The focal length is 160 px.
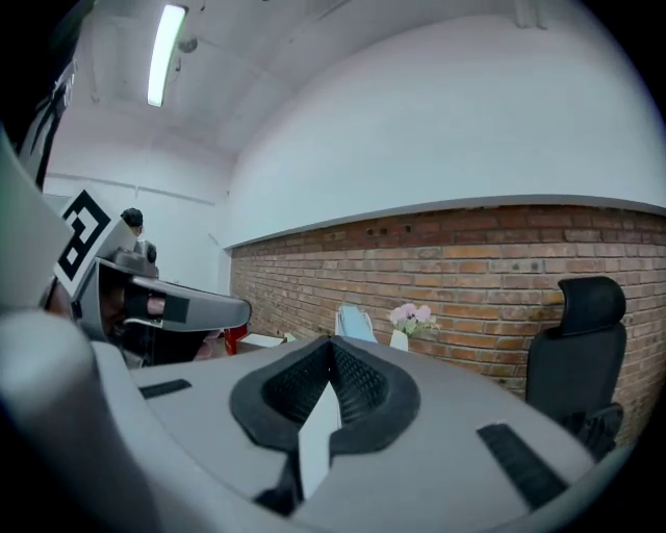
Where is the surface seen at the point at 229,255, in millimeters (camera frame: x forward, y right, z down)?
(2179, -1615, -95)

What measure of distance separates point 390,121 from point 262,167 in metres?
1.360

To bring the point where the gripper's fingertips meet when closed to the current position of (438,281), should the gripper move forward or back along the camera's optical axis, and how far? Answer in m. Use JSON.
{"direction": "forward", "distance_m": 0.468}

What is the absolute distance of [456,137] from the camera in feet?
1.366

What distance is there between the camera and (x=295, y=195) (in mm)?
1002

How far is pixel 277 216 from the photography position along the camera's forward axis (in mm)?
1118

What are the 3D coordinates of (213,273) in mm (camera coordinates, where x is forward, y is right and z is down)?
(2029, -1802, 175)

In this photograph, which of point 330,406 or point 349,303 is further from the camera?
point 349,303

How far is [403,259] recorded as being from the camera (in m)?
0.678

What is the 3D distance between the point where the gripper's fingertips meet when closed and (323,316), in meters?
0.888

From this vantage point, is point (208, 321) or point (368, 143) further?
point (368, 143)

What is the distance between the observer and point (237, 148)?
6.713 feet

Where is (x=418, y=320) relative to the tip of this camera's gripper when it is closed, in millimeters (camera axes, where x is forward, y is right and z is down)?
(369, 296, 145)

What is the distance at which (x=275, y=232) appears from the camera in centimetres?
111.9

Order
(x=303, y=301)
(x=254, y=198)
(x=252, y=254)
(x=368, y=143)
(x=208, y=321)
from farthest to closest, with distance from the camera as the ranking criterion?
(x=252, y=254)
(x=254, y=198)
(x=303, y=301)
(x=368, y=143)
(x=208, y=321)

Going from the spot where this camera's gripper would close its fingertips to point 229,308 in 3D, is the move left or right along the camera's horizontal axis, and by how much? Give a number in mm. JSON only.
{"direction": "left", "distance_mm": 79}

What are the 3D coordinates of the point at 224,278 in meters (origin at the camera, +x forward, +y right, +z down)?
(2.111, -1.668, 0.257)

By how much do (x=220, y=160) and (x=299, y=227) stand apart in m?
2.519

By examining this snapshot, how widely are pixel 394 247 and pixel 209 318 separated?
28.57 inches

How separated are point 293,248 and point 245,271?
1.020 meters

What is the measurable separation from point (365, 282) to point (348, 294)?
0.126 metres

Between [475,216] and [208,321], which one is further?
[475,216]

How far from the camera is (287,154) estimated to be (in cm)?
113.2

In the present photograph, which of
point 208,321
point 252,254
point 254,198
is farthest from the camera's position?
point 252,254

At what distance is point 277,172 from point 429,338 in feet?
5.096

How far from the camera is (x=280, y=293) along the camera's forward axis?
4.117 feet

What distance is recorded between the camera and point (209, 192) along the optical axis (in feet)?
6.493
